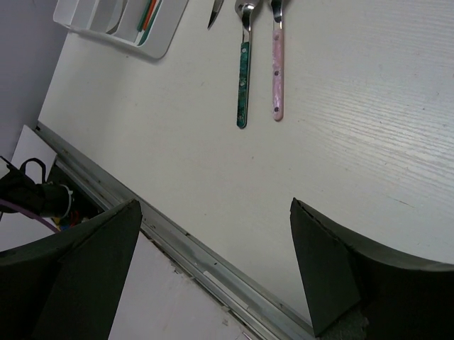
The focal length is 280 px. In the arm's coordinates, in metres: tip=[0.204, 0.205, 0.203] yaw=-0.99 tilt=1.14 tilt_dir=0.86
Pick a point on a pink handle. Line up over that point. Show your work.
Pink handle: at (278, 35)
Going straight down, the gripper lands at: (310, 215)
Error right in the picture ≈ -0.024 m
Error up in the picture ≈ 0.224 m
Picture right, in the arm's axes = (cos(yaw), sin(yaw)) = (cos(-0.99), sin(-0.99)) = (0.549, -0.836)
Picture up, in the arm's axes = (-sin(yaw), cos(yaw)) = (0.836, 0.549)
Move = error right × picture right + error up × picture up = -0.024 × (0.549, -0.836) + 0.224 × (0.836, 0.549) = (0.174, 0.143) m
Target = tip + move = (0.204, 0.205) + (0.174, 0.143) = (0.378, 0.348) m
Length of the move = √(0.174² + 0.143²) = 0.225 m
Lined up to begin with (within 0.02 m)? 0.225 ≥ 0.02, so no
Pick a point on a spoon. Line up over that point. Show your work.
Spoon: at (246, 12)
Going straight down, the gripper lands at: (310, 215)
Error right in the picture ≈ -0.069 m
Error up in the picture ≈ 0.275 m
Picture right, in the arm's axes = (cos(yaw), sin(yaw)) = (cos(-0.99), sin(-0.99)) = (0.549, -0.836)
Picture up, in the arm's axes = (-sin(yaw), cos(yaw)) = (0.836, 0.549)
Move = error right × picture right + error up × picture up = -0.069 × (0.549, -0.836) + 0.275 × (0.836, 0.549) = (0.192, 0.209) m
Target = tip + move = (0.204, 0.205) + (0.192, 0.209) = (0.396, 0.414) m
Length of the move = √(0.192² + 0.209²) = 0.284 m
Lined up to begin with (within 0.02 m)? 0.284 ≥ 0.02, so no
